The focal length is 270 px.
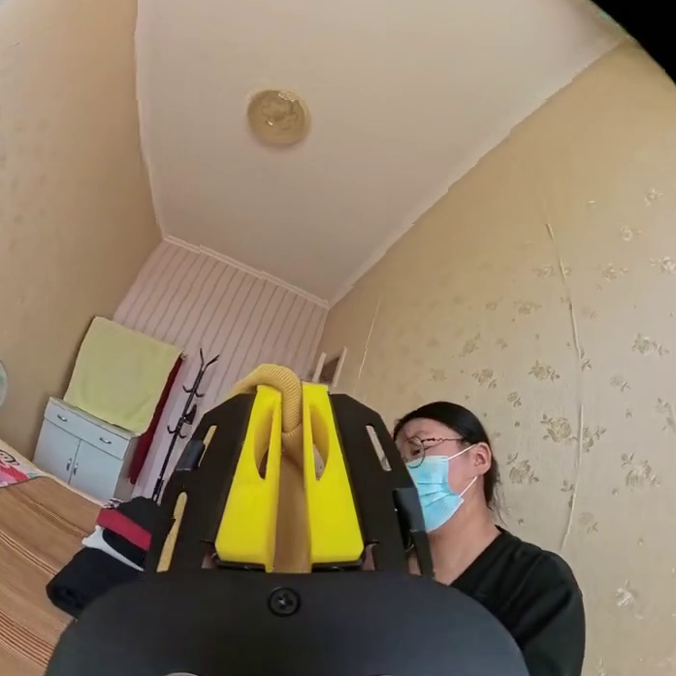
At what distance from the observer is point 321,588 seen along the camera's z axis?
0.132ft

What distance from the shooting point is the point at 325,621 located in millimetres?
34

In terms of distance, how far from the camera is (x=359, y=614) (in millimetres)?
36

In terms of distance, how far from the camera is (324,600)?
0.038 meters
